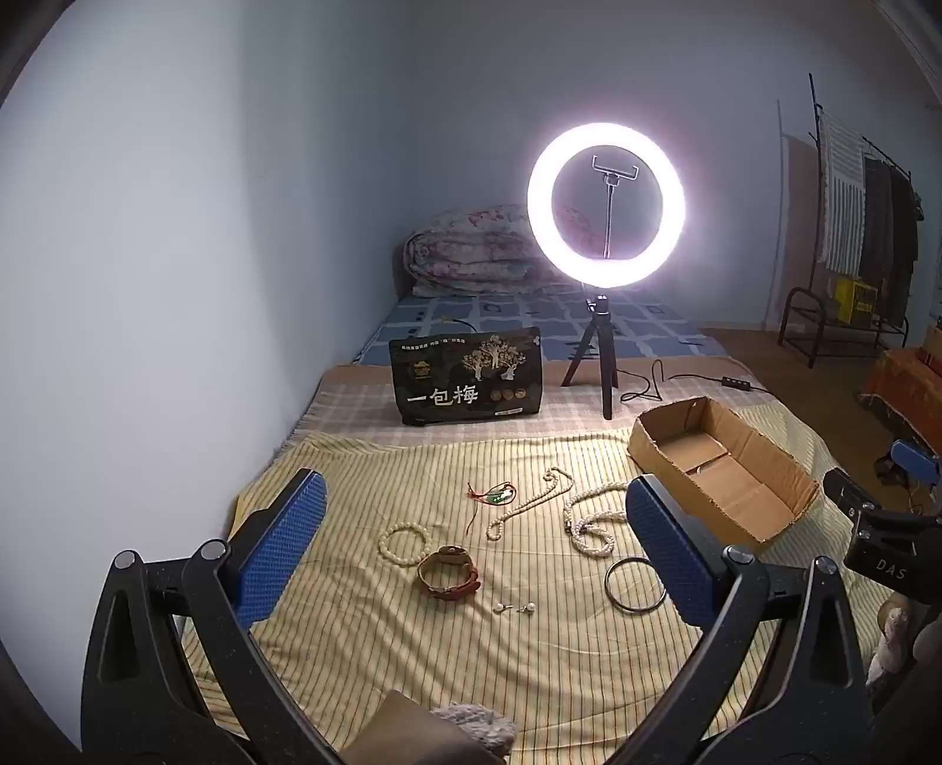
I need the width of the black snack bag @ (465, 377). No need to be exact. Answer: 145 mm
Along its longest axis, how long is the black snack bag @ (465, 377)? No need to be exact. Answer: 239 mm
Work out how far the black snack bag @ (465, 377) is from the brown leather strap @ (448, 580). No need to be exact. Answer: 317 mm
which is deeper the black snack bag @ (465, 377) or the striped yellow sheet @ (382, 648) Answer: the black snack bag
